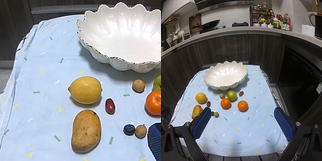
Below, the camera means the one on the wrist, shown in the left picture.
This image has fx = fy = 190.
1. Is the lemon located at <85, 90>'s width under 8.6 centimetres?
Yes.
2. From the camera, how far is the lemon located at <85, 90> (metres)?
Approximately 0.337 metres.
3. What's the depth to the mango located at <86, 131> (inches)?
Approximately 11.3 inches.
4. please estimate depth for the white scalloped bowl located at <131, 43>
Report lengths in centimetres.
Approximately 49.0 centimetres.
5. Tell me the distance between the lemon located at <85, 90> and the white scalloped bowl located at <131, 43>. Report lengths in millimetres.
Approximately 236 millimetres.
